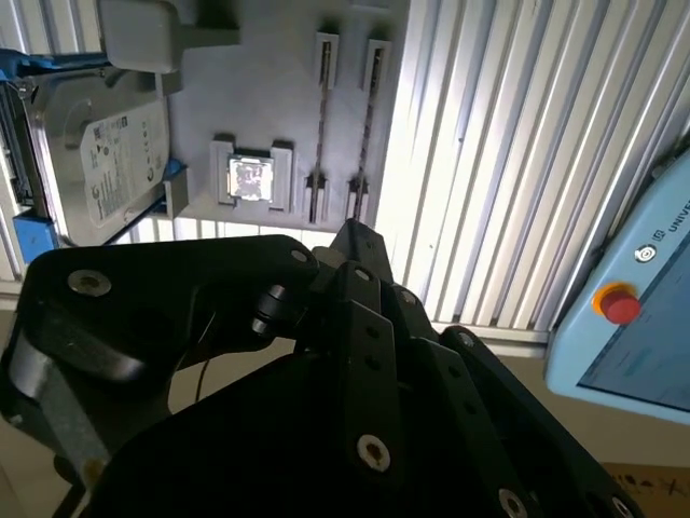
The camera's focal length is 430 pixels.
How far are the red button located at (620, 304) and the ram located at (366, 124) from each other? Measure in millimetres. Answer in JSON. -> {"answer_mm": 267}
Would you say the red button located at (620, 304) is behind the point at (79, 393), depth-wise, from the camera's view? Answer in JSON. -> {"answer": true}
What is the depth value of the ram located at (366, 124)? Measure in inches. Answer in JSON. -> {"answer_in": 13.2}
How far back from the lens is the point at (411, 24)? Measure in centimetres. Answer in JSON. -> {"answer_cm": 30.7}
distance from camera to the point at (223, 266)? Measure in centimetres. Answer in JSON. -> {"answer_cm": 9.4}
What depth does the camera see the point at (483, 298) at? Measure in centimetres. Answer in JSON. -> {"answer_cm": 42.4}
